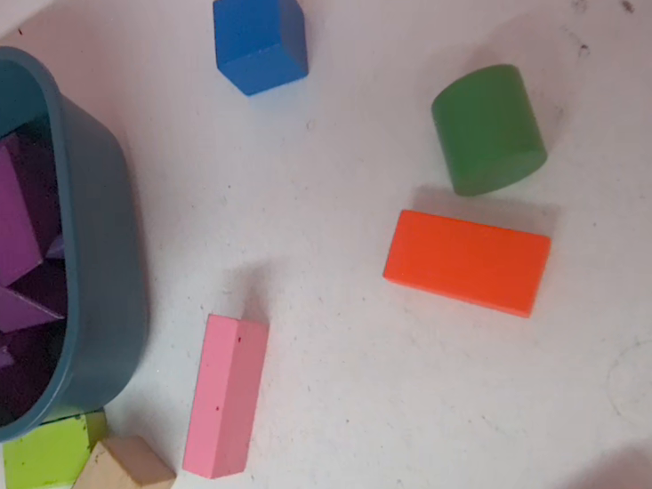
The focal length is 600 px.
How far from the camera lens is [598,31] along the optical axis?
0.240 metres

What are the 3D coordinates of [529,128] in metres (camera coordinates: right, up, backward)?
(0.064, 0.034, -0.219)

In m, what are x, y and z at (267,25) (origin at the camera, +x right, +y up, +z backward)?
(-0.027, 0.081, -0.252)

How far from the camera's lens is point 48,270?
276mm

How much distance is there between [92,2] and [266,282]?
0.623 ft

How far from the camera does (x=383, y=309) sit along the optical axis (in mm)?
246

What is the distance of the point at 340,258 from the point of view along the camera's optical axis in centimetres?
25.6

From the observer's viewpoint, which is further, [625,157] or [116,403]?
[116,403]

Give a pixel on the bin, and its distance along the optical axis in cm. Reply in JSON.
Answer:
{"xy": [104, 263], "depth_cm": 25.3}

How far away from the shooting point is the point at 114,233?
265mm

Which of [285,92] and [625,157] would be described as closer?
[625,157]

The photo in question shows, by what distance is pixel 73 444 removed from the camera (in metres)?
0.268

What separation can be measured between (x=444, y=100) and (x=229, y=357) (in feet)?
0.384

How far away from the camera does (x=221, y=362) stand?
0.233 meters

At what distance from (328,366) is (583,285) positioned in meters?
0.095

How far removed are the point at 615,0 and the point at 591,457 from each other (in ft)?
0.482

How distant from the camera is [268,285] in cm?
26.5

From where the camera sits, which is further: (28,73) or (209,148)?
(209,148)
